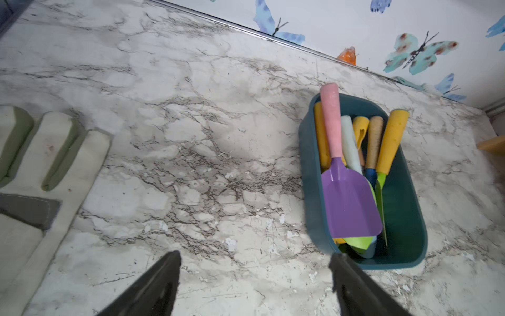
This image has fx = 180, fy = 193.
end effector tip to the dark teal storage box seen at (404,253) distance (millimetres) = 263
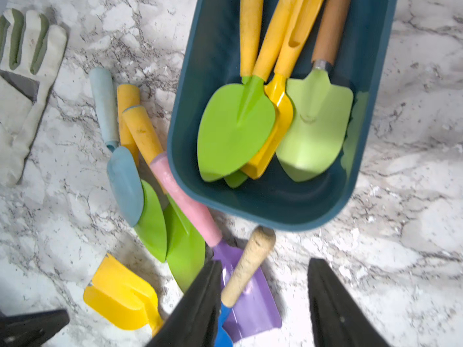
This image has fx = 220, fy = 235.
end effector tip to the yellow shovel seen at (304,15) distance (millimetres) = 208
